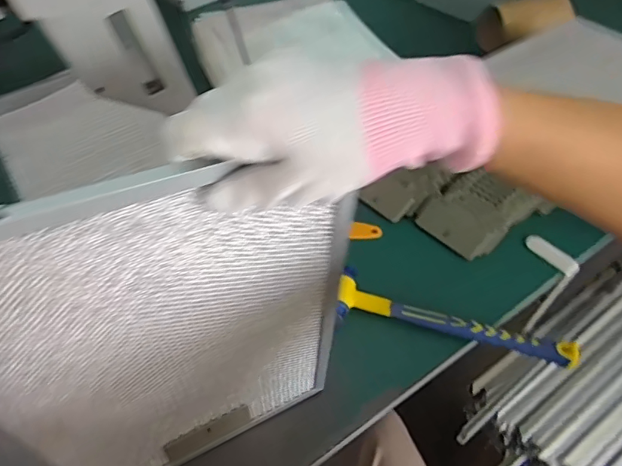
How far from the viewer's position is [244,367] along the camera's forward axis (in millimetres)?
406

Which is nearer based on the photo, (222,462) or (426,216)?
(222,462)

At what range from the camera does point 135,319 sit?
0.28 metres

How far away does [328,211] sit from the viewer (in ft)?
0.97

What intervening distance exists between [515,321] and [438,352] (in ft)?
0.71

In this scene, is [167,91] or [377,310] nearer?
[167,91]

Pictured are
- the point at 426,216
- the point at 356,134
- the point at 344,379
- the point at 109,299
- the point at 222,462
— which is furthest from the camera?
the point at 426,216

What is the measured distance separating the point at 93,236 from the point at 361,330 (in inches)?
15.77

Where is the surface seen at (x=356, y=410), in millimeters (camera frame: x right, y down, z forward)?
(48, 203, 556)

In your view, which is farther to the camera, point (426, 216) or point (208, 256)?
point (426, 216)

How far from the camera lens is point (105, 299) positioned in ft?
0.82

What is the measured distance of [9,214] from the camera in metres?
0.19

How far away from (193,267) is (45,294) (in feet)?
0.27

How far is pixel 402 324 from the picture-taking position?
57.0 cm

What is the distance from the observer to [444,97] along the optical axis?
20.6cm

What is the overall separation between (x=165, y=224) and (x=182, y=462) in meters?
0.31

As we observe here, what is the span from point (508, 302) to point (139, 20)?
60.5 cm

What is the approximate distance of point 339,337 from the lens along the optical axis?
566 millimetres

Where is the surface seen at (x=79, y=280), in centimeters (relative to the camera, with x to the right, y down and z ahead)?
(-12.1, 2.5, 23.4)

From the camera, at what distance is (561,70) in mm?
877

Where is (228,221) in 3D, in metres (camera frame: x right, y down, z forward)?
(-0.046, -0.006, 0.261)

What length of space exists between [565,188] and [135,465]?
402mm

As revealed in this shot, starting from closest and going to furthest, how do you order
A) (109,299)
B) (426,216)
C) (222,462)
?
(109,299), (222,462), (426,216)
